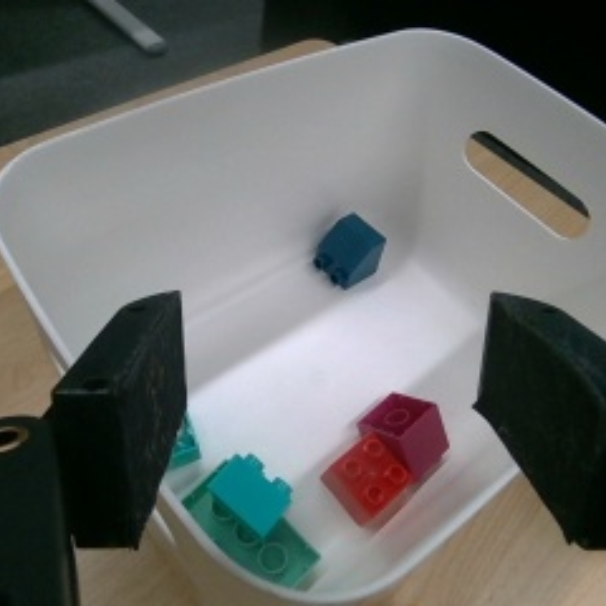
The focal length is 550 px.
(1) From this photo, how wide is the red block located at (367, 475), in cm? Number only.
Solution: 3.4
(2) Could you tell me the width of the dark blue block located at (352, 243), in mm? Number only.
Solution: 40
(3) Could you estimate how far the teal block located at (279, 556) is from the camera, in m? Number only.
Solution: 0.238
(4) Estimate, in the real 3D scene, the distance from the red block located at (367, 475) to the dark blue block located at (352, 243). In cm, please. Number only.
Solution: 14.6
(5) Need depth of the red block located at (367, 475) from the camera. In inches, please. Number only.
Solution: 10.6
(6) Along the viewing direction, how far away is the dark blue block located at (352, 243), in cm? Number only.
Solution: 34.9
